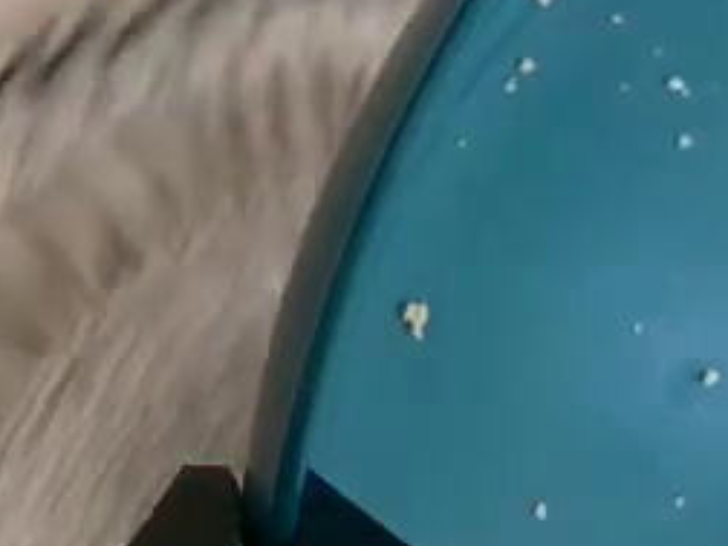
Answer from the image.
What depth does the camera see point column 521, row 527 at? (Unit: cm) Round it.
Approximately 14 centimeters
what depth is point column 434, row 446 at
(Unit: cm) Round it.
Approximately 13 centimeters
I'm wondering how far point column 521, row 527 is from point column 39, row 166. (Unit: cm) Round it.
Approximately 14 centimeters
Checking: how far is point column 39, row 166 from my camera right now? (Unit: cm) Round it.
Approximately 21 centimeters
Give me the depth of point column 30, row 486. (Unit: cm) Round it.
Approximately 22 centimeters
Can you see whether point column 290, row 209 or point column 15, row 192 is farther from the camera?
Point column 290, row 209
